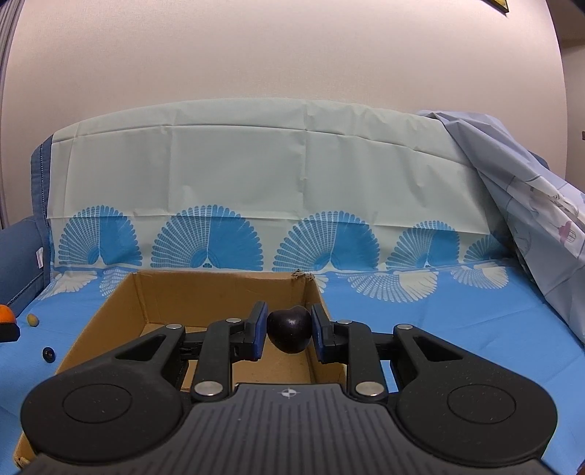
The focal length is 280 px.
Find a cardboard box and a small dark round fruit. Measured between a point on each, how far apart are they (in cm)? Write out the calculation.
Cardboard box: at (149, 299), depth ≈ 40.5 cm
Small dark round fruit: at (289, 329), depth ≈ 12.4 cm
Difference in the image plane ≈ 23.5 cm
Depth difference = 40.5 - 12.4 = 28.1 cm
Total distance = sqrt(difference in the image plane^2 + depth difference^2) = sqrt(23.5^2 + 28.1^2) = 36.6 cm
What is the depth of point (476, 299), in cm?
55.0
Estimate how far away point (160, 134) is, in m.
0.580
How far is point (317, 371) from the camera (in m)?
0.326
